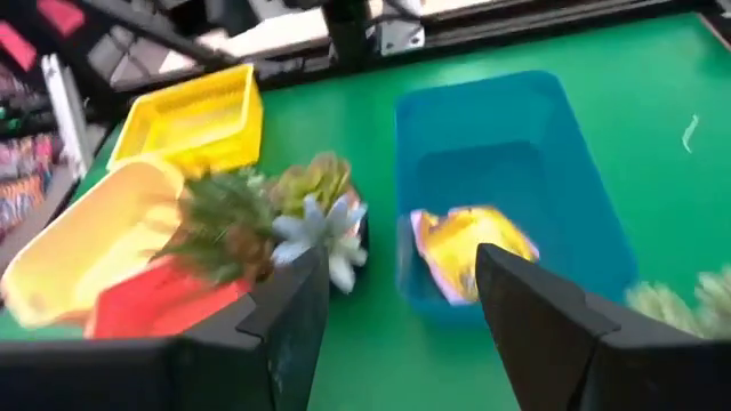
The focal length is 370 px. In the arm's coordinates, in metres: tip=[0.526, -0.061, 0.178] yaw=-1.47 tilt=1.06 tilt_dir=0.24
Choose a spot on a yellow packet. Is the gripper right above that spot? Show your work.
Yellow packet: pixel (450, 234)
Where the gripper would land: (441, 393)
Offset right in the image ≈ 0.021 m
Offset up in the image ≈ 0.098 m
Image right, in the arm's axes = (cos(yaw), sin(yaw)) = (cos(-1.47), sin(-1.47)) = (0.101, -0.995)
Image up, in the arm's axes = (-sin(yaw), cos(yaw)) = (0.995, 0.101)
Move = offset right * image right + offset up * image up = 0.021 * (0.101, -0.995) + 0.098 * (0.995, 0.101) = (0.100, -0.011) m
New position = tip + move = (0.526, -0.061) + (0.100, -0.011) = (0.626, -0.072) m
Length of the move = sqrt(0.100^2 + (-0.011)^2) = 0.101 m
Lined up (within 0.02 m)? 0.101 >= 0.02, so no
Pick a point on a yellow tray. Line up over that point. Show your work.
Yellow tray: pixel (194, 121)
Where the gripper would land: (441, 393)
Offset right in the image ≈ -0.260 m
Offset up in the image ≈ 0.309 m
Image right, in the arm's axes = (cos(yaw), sin(yaw)) = (cos(-1.47), sin(-1.47)) = (0.101, -0.995)
Image up, in the arm's axes = (-sin(yaw), cos(yaw)) = (0.995, 0.101)
Move = offset right * image right + offset up * image up = -0.260 * (0.101, -0.995) + 0.309 * (0.995, 0.101) = (0.281, 0.290) m
New position = tip + move = (0.526, -0.061) + (0.281, 0.290) = (0.807, 0.229) m
Length of the move = sqrt(0.281^2 + 0.290^2) = 0.404 m
Lined up to begin with (within 0.02 m)? 0.404 >= 0.02, so no
